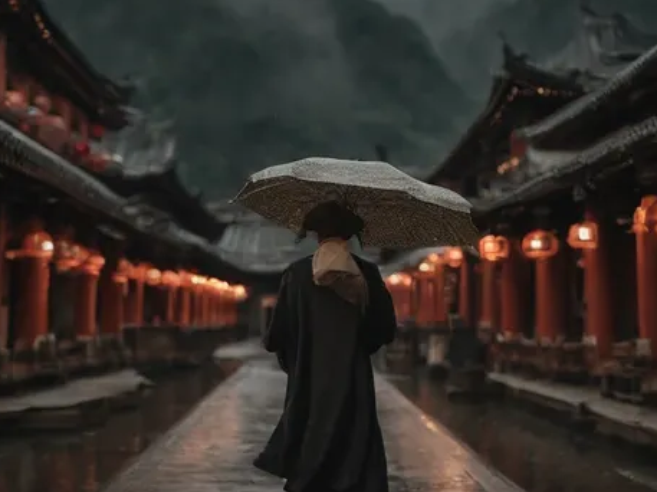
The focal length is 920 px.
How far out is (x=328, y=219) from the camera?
566cm

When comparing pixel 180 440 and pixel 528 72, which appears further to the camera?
pixel 528 72

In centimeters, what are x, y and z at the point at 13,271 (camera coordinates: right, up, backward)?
(-672, -54, -1940)

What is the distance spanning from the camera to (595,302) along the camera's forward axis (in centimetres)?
1649

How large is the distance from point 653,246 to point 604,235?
92.9 inches

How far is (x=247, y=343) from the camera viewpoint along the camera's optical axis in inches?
2339

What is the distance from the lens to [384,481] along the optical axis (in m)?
5.38

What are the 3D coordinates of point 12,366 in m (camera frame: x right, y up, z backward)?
(-5.63, -2.14, -16.20)

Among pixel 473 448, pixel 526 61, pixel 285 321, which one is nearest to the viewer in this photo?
pixel 285 321

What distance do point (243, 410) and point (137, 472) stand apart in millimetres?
7438

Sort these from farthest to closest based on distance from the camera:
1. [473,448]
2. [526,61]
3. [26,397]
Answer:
[526,61] → [26,397] → [473,448]

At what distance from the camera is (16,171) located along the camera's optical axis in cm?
1387

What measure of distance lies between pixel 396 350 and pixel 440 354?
328 inches

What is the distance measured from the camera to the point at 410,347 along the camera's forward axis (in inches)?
1226

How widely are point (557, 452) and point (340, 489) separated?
7.17 meters

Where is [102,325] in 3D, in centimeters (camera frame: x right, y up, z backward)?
(-617, -218, -2502)

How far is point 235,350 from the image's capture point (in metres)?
48.8

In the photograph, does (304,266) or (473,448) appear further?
(473,448)

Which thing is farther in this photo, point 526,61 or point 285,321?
point 526,61

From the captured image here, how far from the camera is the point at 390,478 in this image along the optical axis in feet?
30.7

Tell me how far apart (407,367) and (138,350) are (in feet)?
27.7

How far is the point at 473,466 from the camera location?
10214mm

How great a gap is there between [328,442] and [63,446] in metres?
7.54
